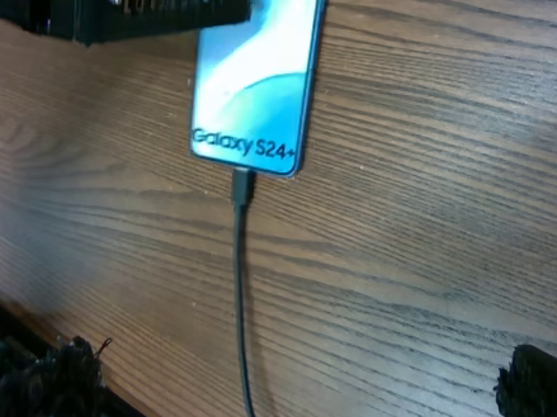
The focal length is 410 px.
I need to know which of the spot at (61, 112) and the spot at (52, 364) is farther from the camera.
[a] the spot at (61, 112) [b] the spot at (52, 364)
a
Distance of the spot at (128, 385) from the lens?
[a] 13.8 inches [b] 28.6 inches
a
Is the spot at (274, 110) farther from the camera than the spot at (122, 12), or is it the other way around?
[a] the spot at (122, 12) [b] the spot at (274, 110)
b
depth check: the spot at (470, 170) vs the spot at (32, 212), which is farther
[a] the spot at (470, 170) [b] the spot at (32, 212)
b
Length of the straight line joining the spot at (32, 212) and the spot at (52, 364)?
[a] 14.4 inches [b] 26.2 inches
a
